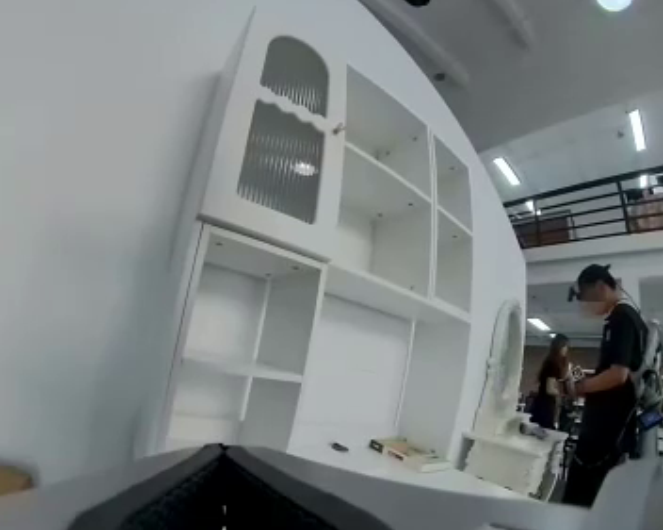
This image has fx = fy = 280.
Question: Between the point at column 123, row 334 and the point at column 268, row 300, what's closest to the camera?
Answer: the point at column 123, row 334

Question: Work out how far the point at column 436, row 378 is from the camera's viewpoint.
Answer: 41.4 inches

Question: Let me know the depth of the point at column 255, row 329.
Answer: 29.1 inches

